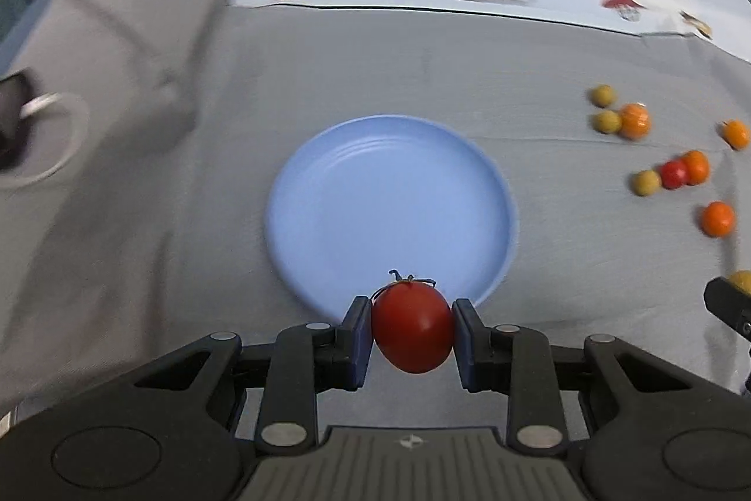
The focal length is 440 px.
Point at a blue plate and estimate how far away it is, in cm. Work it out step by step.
Location: (376, 195)
Endpoints: (266, 229), (512, 200)
Size in the image = sqrt((512 - 266)**2 + (229 - 200)**2) = 248 px
True size ~ 20.0 cm
Distance from the camera = focal length * true size / size in the image = 440 * 20.0 / 248 = 35.5 cm
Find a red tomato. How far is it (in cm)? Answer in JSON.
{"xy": [675, 174], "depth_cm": 39.6}
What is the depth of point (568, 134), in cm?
43.1
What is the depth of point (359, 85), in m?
0.442
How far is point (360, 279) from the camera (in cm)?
33.0
